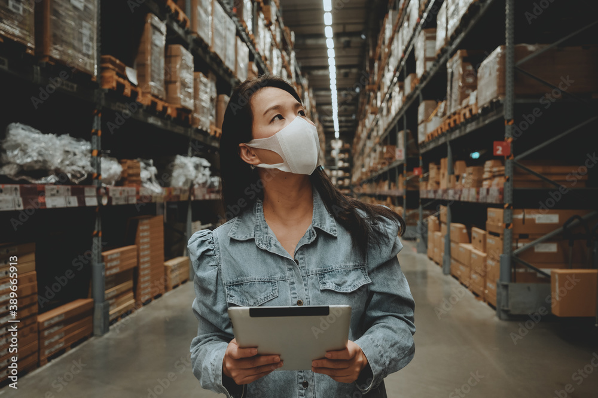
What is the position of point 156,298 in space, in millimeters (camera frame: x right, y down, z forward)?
(-1657, 1158, 4227)

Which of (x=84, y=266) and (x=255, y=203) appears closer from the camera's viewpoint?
(x=255, y=203)

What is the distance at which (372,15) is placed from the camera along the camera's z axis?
454 inches

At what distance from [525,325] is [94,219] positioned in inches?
153

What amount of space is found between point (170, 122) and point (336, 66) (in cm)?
1379

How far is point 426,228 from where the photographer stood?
755 centimetres

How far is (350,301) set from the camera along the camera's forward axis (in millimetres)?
1062

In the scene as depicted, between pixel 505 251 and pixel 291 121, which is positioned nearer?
pixel 291 121

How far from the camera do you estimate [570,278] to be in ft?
9.62

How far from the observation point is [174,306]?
390cm

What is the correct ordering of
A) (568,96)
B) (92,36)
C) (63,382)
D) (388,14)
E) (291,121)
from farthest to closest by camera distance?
1. (388,14)
2. (568,96)
3. (92,36)
4. (63,382)
5. (291,121)

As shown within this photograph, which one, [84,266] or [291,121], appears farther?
[84,266]

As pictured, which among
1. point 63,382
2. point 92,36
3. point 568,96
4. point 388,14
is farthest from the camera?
point 388,14

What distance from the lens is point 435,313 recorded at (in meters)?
3.64

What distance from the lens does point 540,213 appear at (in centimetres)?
343

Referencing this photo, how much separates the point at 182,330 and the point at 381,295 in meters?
2.64

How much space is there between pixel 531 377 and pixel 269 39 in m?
7.89

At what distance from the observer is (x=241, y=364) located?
901 mm

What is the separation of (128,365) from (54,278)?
107 centimetres

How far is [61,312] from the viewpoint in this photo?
2.66 metres

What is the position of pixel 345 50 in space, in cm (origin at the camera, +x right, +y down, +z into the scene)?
(192, -605, 1479)

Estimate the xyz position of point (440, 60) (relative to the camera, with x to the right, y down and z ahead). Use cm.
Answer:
(211, -207, 540)

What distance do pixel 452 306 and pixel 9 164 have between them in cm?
406
